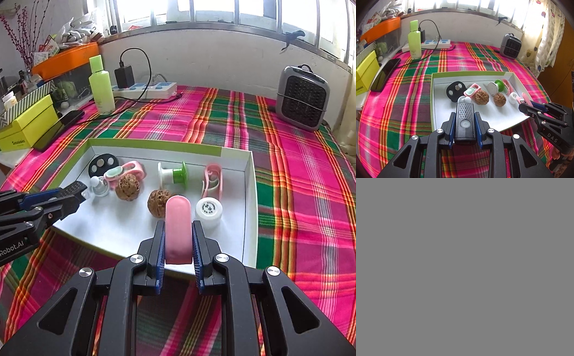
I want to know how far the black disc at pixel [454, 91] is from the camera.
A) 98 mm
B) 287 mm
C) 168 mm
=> C
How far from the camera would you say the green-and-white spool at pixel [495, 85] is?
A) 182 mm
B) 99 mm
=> A
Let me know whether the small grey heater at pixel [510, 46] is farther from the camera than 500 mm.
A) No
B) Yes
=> A
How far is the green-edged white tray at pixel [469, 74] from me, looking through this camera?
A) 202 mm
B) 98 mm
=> A
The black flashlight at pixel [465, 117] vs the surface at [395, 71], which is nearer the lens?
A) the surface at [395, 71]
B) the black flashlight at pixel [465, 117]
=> B
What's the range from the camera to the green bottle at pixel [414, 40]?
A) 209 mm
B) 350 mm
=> A
